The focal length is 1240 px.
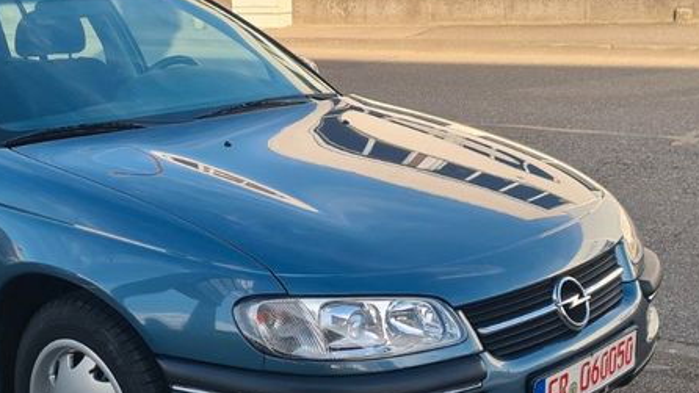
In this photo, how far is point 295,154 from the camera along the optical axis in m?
3.85

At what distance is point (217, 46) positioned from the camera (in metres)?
4.81

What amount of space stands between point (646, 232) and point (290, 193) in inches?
140

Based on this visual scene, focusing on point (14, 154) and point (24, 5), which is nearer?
point (14, 154)

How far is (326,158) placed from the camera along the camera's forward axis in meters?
3.84

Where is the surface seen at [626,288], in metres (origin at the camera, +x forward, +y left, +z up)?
(3.72, -0.82, -0.28)

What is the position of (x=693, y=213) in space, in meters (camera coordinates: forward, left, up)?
(6.97, -1.91, -0.10)

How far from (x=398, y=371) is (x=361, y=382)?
0.10 meters

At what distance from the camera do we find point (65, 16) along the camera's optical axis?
4.42m

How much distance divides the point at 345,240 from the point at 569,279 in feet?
2.16

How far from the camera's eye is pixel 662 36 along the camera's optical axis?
48.2 feet

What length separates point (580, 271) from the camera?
11.5ft

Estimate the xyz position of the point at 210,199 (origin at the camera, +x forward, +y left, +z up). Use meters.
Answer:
(3.38, 0.38, -0.01)

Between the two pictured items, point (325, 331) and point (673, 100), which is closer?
point (325, 331)

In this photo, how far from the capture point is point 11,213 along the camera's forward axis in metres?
3.52

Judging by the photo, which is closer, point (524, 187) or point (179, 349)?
point (179, 349)

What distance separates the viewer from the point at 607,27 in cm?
1562

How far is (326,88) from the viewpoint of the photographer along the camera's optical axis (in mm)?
4917

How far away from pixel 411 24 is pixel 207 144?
13942 mm

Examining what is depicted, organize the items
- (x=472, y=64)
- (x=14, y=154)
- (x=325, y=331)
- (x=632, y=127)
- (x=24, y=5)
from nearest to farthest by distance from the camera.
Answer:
1. (x=325, y=331)
2. (x=14, y=154)
3. (x=24, y=5)
4. (x=632, y=127)
5. (x=472, y=64)

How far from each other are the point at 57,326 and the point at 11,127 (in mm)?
752

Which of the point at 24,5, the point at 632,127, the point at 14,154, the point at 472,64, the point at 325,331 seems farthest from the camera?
the point at 472,64

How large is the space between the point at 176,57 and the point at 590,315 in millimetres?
1894
